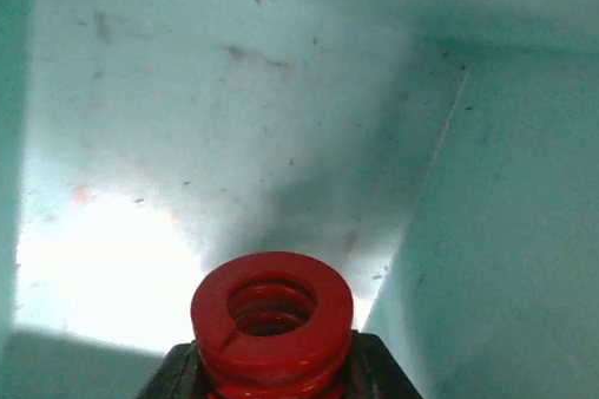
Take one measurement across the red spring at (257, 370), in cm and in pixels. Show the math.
Physical size: about 2.5 cm
Endpoints: (205, 370), (340, 370)
Size in the image = 340 - 205 = 135 px
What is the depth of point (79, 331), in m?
0.118
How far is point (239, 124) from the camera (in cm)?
10.1
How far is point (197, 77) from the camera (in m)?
0.097
